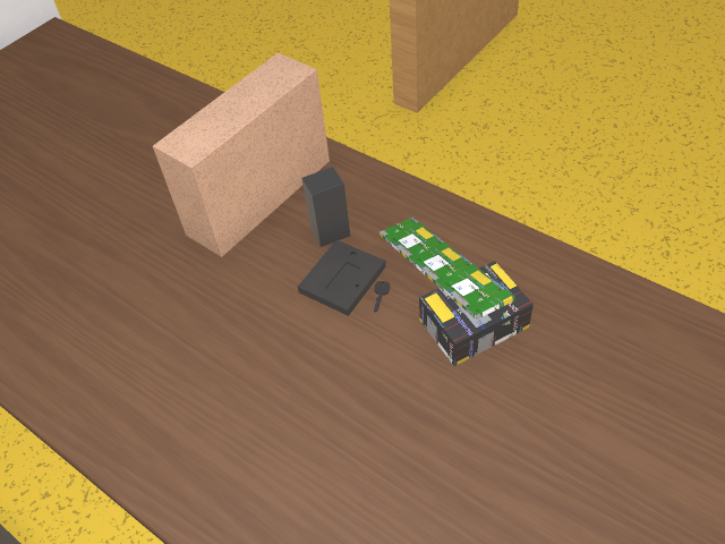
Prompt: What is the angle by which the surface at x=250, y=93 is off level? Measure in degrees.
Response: 0

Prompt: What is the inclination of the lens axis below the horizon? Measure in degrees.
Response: 50

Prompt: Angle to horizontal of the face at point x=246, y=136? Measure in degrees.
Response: 90

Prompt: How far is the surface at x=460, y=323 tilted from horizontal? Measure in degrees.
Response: 0

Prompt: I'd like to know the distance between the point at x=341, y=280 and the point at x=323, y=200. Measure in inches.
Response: 4.3

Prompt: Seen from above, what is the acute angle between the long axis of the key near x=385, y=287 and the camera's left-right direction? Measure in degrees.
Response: 75

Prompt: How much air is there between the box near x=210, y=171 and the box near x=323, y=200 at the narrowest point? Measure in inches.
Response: 2.8

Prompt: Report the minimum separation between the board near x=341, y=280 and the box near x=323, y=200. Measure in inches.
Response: 0.3

